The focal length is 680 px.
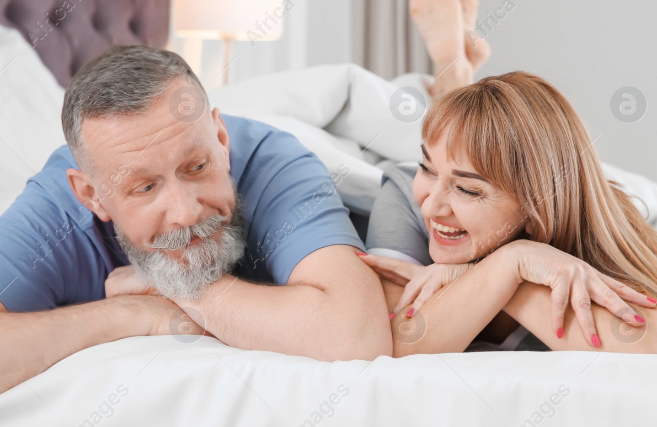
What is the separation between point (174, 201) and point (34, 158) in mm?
1007

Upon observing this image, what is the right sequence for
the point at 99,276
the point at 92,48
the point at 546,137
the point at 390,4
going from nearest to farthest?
the point at 546,137, the point at 99,276, the point at 92,48, the point at 390,4

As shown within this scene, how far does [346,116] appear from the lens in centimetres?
189

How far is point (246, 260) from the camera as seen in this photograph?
1.26 metres

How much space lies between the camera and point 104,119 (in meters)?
1.05

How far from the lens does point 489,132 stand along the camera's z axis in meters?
1.02

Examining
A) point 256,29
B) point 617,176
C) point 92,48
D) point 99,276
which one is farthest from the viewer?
point 256,29

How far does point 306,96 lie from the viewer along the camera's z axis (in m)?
1.81

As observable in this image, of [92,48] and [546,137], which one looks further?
[92,48]

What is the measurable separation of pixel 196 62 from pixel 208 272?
2291 millimetres

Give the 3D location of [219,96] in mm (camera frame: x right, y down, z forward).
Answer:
(-307, -331, 1916)

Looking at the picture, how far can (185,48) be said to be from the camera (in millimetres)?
3145

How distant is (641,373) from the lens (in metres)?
0.81

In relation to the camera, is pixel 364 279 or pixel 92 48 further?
pixel 92 48

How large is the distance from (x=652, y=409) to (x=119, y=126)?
81 cm

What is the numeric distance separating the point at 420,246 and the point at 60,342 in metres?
0.61

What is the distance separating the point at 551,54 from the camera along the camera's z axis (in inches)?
122

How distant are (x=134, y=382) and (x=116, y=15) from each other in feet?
6.28

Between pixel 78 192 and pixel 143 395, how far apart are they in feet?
1.33

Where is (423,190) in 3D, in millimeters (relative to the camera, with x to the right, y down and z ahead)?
(154, -37, 1119)

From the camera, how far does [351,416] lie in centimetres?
82

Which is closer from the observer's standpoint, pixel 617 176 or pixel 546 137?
pixel 546 137

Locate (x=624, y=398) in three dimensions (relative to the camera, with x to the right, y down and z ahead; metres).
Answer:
(0.33, 0.21, 0.77)
